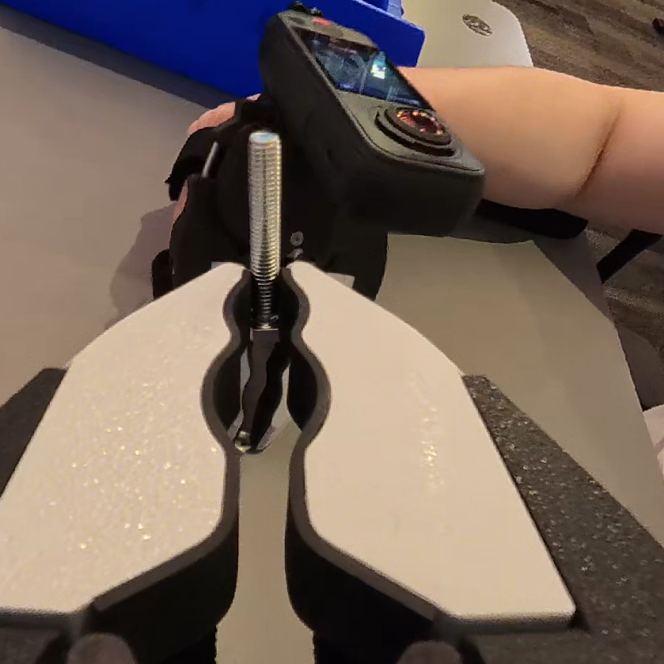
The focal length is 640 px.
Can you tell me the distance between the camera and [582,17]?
9.646 feet

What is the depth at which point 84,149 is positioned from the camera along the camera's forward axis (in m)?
0.358

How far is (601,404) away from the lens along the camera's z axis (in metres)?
0.430

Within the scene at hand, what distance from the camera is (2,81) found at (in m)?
0.360

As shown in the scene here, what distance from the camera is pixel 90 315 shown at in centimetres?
30.3

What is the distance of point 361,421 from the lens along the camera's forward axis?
0.290ft

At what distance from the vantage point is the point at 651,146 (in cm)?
44.6

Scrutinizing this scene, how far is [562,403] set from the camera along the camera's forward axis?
0.414 metres

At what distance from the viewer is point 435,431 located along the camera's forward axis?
0.289 ft
